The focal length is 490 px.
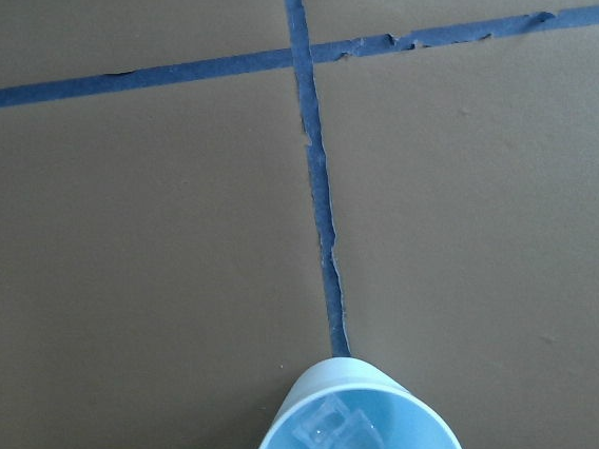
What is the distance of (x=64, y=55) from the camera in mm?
257

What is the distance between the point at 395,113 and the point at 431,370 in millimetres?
135

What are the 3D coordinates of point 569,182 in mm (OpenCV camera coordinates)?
(140, -22, 253)

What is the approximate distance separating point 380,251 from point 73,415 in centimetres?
18.1

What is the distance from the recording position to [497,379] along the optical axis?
250mm

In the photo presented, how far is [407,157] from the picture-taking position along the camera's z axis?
0.254 meters

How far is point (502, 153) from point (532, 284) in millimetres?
70

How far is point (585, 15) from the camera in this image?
0.255 m

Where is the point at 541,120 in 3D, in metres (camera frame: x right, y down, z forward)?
(0.126, -0.054, 0.254)

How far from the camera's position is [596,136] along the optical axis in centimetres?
25.3

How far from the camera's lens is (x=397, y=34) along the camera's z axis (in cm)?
25.6

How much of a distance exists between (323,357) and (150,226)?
0.113m

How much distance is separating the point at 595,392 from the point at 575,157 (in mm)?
122

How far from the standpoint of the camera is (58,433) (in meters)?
0.252

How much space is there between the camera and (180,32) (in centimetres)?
25.7

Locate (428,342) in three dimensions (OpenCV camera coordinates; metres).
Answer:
(0.067, 0.061, 0.251)

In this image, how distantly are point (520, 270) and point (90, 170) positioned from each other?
0.754 ft

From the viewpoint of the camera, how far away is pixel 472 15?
256 mm
